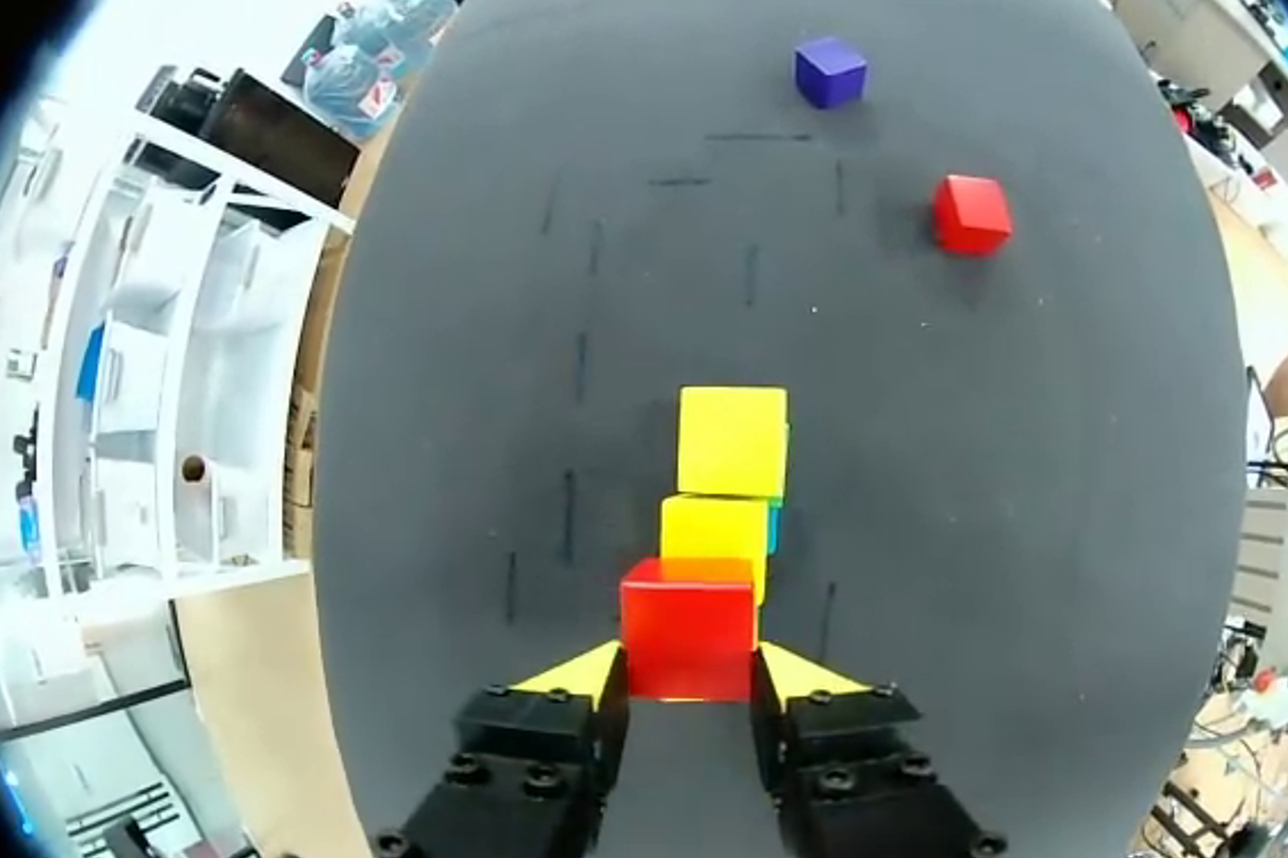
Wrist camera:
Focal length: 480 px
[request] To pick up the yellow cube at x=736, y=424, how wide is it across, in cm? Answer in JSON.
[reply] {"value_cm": 3.0}
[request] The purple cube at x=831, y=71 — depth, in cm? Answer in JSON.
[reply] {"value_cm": 18.3}
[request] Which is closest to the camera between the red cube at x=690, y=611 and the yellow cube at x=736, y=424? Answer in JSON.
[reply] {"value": "red cube"}
